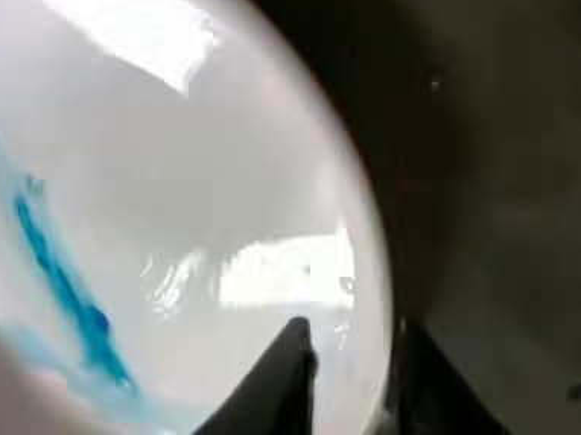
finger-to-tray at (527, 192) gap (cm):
5.5
